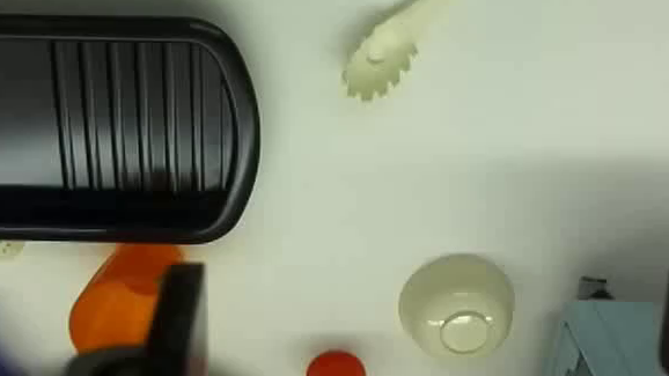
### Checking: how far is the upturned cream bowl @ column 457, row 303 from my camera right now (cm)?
Depth: 58.4 cm.

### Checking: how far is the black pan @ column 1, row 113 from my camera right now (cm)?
Depth: 53.9 cm.

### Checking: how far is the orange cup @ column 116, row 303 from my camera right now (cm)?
Depth: 51.9 cm.

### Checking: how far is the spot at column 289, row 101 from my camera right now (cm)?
Depth: 54.7 cm.

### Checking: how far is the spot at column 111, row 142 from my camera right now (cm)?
Depth: 55.1 cm.

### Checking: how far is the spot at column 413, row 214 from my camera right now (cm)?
Depth: 59.0 cm.

